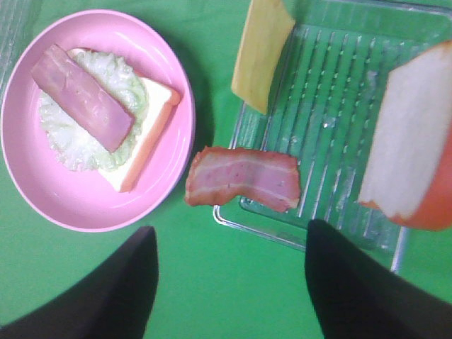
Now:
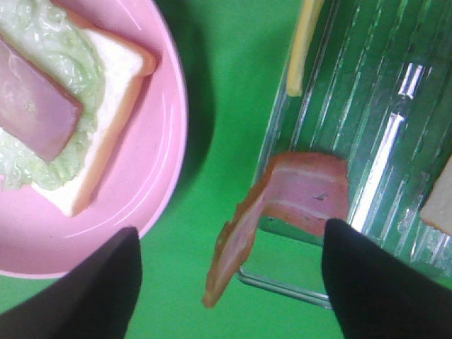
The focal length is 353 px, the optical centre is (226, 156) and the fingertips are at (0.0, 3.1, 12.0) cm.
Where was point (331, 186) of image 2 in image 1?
[287, 176]
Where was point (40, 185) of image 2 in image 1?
[103, 168]
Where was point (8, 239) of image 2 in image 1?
[78, 208]
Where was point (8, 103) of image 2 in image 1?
[94, 117]
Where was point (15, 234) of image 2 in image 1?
[83, 205]
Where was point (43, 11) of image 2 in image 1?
[121, 68]
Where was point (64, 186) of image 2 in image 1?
[117, 169]
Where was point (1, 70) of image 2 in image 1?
[93, 98]
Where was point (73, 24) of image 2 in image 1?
[135, 74]
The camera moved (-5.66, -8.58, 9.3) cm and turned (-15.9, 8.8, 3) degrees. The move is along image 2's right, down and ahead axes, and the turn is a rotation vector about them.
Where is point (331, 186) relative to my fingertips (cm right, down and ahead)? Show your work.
Match in image 1: (287, 176)
Lens distortion: small
With the camera's turn undone = (287, 176) rotated by (15.9, -8.8, -3) degrees = (231, 75)
Disparity in y = 75 - 186 = -111 px
Pixels from centre = 75 - 156 = -81 px
Depth = (focal length * move down - pixels from centre * move ahead) / disparity = (353 * (-8.58) - (-81) * 9.3) / (-111) = (-3028.74 - (-753.3)) / (-111) = -2275.44 / (-111) = 20.5 cm
Right of the camera = (x - centre x) * depth / focal length = (331 - 226) * 20.5 / 353 = 6.1 cm
Down from the camera = (y - centre y) * depth / focal length = (186 - 156) * 20.5 / 353 = 1.7 cm
From the fingertips = (right, down, depth) - fingertips = (6.1, 1.7, 20.5) - (0.0, 3.1, 12.0) = (6.1, -1.4, 8.5) cm
Between the fingers? no
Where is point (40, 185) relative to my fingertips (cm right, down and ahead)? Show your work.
Match in image 1: (103, 168)
Lens distortion: small
With the camera's turn undone = (103, 168) rotated by (15.9, -8.8, -3) degrees = (32, 74)
Disparity in y = 74 - 185 = -111 px
Pixels from centre = 74 - 156 = -82 px
Depth = (focal length * move down - pixels from centre * move ahead) / disparity = (353 * (-8.58) - (-82) * 9.3) / (-111) = (-3028.74 - (-762.6)) / (-111) = -2266.14 / (-111) = 20.4 cm
Right of the camera ≈ -10.5 cm
Down from the camera ≈ 1.6 cm
From the fingertips = (right, down, depth) - fingertips = (-10.5, 1.6, 20.4) - (0.0, 3.1, 12.0) = (-10.5, -1.5, 8.4) cm
Between the fingers? no
